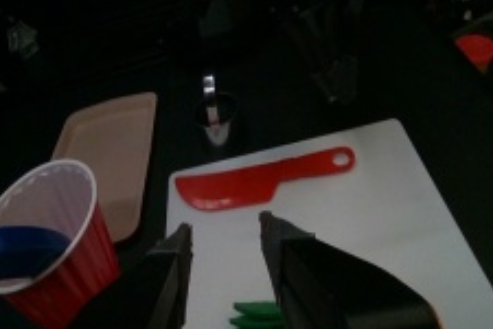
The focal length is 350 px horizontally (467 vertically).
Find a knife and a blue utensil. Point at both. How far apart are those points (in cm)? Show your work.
Knife: at (257, 185), depth ≈ 42.5 cm
Blue utensil: at (3, 253), depth ≈ 22.3 cm
Gap in the image plane ≈ 19.0 cm
Depth gap = 42.5 − 22.3 = 20.2 cm
Total distance = √(gap in the image plane² + depth gap²) = √(19.0² + 20.2²) = 27.7 cm
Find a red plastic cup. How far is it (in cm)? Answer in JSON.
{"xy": [60, 196], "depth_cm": 37.0}
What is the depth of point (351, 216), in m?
0.368
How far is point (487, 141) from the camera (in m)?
0.390
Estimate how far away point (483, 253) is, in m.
0.319
